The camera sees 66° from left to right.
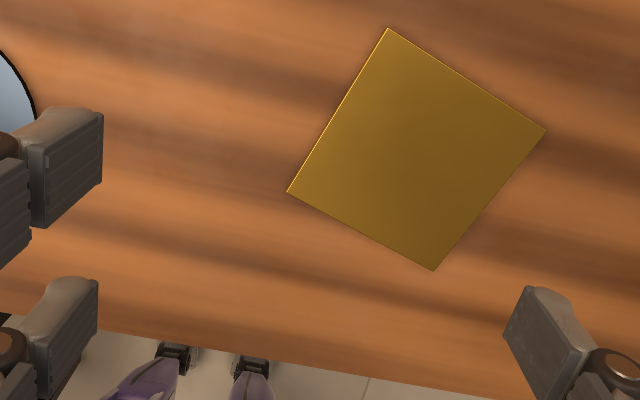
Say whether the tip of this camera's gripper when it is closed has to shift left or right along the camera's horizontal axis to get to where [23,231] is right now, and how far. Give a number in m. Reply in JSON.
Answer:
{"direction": "left", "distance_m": 0.060}

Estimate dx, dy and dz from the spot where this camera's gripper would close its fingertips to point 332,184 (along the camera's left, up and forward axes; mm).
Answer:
(-8, 30, 89)

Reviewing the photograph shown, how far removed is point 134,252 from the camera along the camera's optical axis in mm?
260

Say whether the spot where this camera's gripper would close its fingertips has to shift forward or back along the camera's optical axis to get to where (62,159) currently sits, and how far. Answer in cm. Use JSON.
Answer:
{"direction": "back", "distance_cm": 3.9}

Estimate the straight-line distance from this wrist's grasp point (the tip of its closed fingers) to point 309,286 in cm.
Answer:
11.9

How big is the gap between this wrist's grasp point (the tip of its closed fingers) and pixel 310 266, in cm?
11.2

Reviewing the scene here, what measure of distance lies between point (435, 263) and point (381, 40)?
11.7cm

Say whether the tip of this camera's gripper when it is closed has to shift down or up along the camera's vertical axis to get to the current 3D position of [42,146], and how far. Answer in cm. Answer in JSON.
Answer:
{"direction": "up", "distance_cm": 3.3}

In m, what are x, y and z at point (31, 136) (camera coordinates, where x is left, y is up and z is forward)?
(0.062, 0.014, 0.107)

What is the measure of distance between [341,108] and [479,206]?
85 mm

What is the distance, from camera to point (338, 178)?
0.788 ft

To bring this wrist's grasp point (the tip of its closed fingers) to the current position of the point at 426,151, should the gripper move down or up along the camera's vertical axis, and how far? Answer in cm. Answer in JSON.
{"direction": "up", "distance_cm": 4.5}

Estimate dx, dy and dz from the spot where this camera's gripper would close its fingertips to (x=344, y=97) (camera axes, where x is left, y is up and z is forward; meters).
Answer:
(-0.013, 0.068, 0.072)

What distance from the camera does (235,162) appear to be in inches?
9.45

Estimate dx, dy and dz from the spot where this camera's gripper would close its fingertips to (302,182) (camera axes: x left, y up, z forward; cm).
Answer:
(0.7, 3.1, 8.8)

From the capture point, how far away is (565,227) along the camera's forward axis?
25.5 centimetres

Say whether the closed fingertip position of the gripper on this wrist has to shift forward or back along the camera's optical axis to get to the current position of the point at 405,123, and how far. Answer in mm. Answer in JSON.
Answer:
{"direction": "forward", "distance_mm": 77}

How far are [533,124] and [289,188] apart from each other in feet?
0.39

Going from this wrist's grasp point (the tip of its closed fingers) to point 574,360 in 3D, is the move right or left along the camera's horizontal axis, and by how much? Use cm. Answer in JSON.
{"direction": "right", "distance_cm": 6.7}

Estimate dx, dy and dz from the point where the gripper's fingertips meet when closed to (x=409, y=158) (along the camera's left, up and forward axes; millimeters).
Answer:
(-44, 42, 84)
